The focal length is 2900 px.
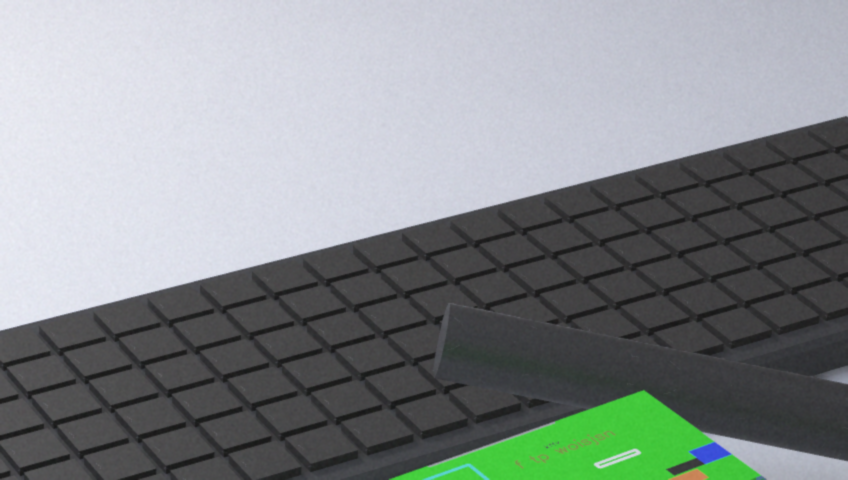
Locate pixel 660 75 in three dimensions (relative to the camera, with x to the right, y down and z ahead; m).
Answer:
(0.093, -0.064, 1.134)

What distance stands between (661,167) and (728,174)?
0.94 inches

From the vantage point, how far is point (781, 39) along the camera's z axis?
116.7 centimetres

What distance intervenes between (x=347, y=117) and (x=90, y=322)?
0.665 ft

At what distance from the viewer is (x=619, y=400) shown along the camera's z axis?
579 mm

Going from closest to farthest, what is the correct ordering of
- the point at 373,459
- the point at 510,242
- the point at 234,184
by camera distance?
the point at 373,459 < the point at 510,242 < the point at 234,184

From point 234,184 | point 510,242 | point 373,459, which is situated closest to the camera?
point 373,459

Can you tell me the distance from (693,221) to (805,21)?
0.21 m

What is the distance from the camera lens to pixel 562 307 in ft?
3.08

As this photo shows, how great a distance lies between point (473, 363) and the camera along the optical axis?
0.81m

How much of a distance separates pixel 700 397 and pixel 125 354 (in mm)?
195

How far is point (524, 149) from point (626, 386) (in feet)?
0.88

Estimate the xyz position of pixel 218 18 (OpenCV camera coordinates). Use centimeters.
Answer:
(-8.3, -8.9, 117.0)

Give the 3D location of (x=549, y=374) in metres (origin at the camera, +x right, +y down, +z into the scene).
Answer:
(0.035, 0.038, 0.815)

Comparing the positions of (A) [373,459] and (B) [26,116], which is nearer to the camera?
(A) [373,459]

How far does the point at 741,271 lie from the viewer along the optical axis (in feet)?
3.17

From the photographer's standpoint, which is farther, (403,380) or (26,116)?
(26,116)

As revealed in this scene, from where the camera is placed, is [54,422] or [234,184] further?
[234,184]

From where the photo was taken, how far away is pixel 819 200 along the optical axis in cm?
100.8

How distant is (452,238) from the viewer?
38.45 inches

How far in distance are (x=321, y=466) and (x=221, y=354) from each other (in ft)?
0.22

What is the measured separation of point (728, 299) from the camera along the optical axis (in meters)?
0.94

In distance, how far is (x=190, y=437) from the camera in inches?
33.99
